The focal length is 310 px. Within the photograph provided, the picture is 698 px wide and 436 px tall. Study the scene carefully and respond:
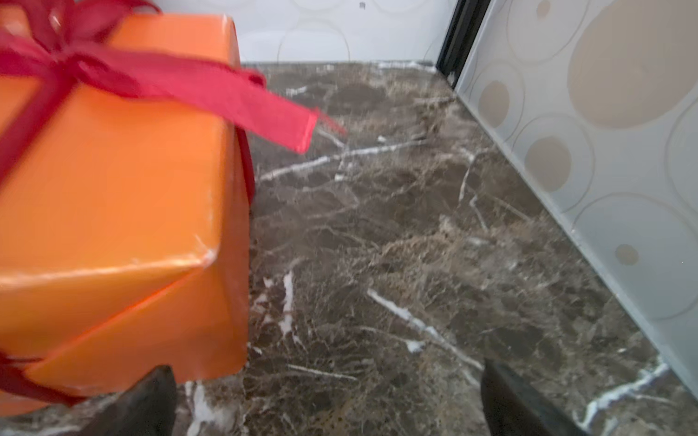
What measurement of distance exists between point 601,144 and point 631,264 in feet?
0.34

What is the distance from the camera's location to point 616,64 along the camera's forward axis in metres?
0.28

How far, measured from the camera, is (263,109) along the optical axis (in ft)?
0.44

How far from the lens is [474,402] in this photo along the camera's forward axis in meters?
0.19

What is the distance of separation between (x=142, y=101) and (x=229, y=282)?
3.23 inches

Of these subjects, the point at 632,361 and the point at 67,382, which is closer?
the point at 67,382

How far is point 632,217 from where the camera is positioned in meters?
0.29

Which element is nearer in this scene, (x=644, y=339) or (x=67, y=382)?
(x=67, y=382)

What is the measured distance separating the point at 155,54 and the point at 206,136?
0.05 m

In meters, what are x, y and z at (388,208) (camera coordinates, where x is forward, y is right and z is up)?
(0.262, 0.031, 0.008)

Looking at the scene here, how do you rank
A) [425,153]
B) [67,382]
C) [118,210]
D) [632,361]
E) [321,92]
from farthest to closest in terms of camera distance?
1. [321,92]
2. [425,153]
3. [632,361]
4. [67,382]
5. [118,210]

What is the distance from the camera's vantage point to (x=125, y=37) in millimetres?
149

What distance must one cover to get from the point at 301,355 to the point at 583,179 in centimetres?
31.4

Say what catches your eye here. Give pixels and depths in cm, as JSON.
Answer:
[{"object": "orange gift box", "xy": [68, 194], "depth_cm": 9.4}]

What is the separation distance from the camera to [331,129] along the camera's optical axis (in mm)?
314

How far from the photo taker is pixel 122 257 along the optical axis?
0.287 ft

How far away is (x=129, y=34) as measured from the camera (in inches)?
5.96

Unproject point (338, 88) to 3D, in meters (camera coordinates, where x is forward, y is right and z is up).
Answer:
(0.364, -0.014, 0.143)
